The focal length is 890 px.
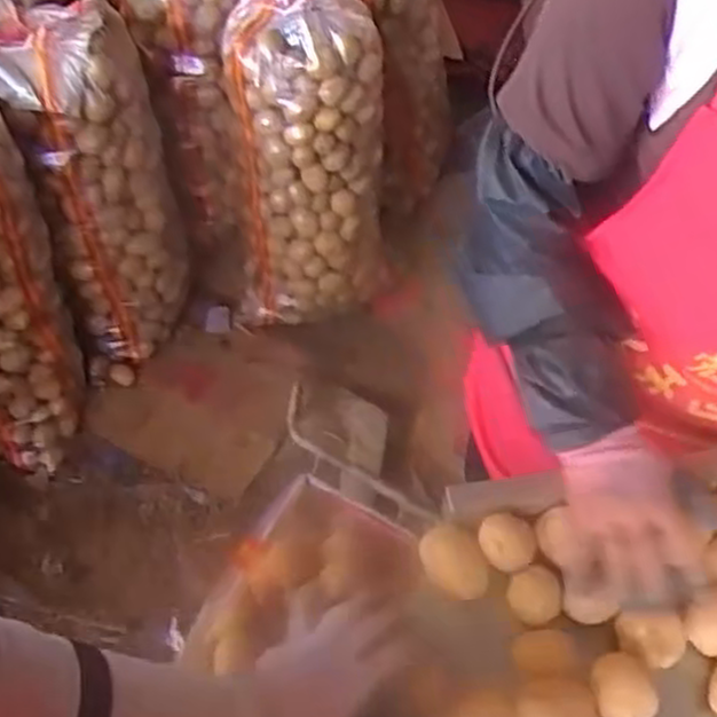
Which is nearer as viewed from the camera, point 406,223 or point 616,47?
point 616,47

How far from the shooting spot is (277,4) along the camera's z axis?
1.338 meters

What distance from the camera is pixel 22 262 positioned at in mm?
1263

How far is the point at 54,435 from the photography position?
1538 mm

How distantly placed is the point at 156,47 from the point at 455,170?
905 mm

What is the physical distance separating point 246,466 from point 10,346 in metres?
0.474

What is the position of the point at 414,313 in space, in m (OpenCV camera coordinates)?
(0.111, -0.090, 1.780)

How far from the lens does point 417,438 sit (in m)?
1.688

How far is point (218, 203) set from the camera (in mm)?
1701

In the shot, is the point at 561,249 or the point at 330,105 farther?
the point at 330,105

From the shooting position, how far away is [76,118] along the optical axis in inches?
49.65

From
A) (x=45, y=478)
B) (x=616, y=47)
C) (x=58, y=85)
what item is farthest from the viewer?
(x=45, y=478)

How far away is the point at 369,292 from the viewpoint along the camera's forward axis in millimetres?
1787

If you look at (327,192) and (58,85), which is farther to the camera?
(327,192)

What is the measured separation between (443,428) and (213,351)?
46.3 centimetres

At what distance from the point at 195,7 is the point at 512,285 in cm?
90.0

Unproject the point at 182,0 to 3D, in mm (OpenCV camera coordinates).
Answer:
(-273, -555, 1378)

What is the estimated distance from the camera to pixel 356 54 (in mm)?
1361

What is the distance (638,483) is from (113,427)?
3.687 feet

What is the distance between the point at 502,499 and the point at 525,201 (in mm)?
259

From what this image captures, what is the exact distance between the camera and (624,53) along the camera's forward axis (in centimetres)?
62.5

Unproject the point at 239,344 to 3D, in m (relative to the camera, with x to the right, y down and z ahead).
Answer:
(-0.231, -0.028, 1.727)

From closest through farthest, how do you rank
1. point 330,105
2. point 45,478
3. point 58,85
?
point 58,85
point 330,105
point 45,478
